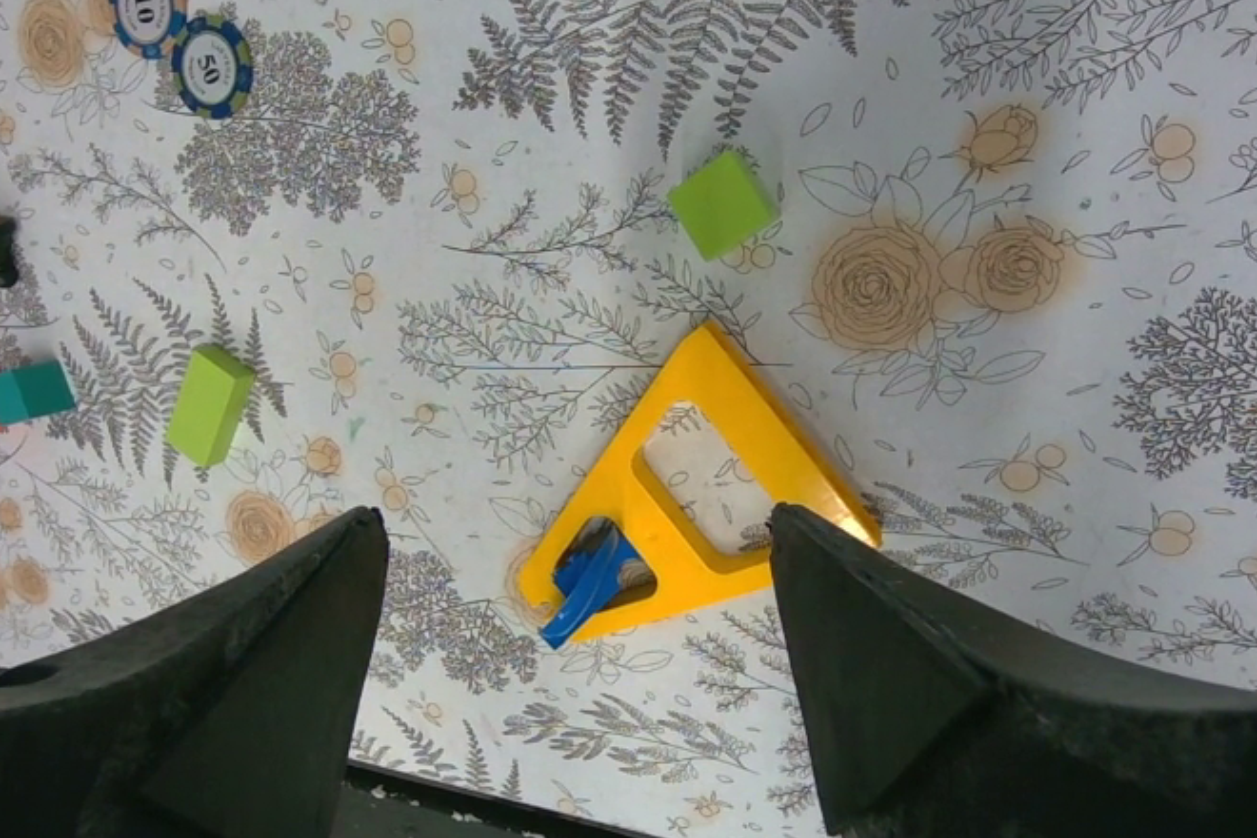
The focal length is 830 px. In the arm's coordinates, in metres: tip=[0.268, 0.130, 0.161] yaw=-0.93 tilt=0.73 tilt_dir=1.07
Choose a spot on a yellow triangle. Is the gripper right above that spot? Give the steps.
Yellow triangle: at (705, 378)
Spot straight below the gripper: (728, 385)
Gap right in the picture: about -0.008 m
Gap up in the picture: about 0.002 m
Picture right, in the arm's axes = (cos(yaw), sin(yaw)) = (cos(-0.93), sin(-0.93)) = (0.598, -0.802)
Picture up, in the arm's axes = (-sin(yaw), cos(yaw)) = (0.802, 0.598)
Move = gap right * picture right + gap up * picture up = -0.008 * (0.598, -0.802) + 0.002 * (0.802, 0.598) = (-0.003, 0.008) m
Goal = tip + move = (0.268, 0.130) + (-0.003, 0.008) = (0.265, 0.138) m
Length of the move = sqrt((-0.003)^2 + 0.008^2) = 0.009 m
Lined up (within 0.02 m)? 0.009 < 0.02, so yes
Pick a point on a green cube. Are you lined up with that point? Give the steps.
Green cube: at (722, 202)
Spot straight below the gripper: (728, 385)
Gap right in the picture: about -0.002 m
Gap up in the picture: about 0.060 m
Picture right, in the arm's axes = (cos(yaw), sin(yaw)) = (cos(-0.93), sin(-0.93)) = (0.598, -0.802)
Picture up, in the arm's axes = (-sin(yaw), cos(yaw)) = (0.802, 0.598)
Move = gap right * picture right + gap up * picture up = -0.002 * (0.598, -0.802) + 0.060 * (0.802, 0.598) = (0.047, 0.037) m
Goal = tip + move = (0.268, 0.130) + (0.047, 0.037) = (0.315, 0.167) m
Length of the move = sqrt(0.047^2 + 0.037^2) = 0.060 m
Lined up (within 0.02 m)? 0.060 >= 0.02, so no
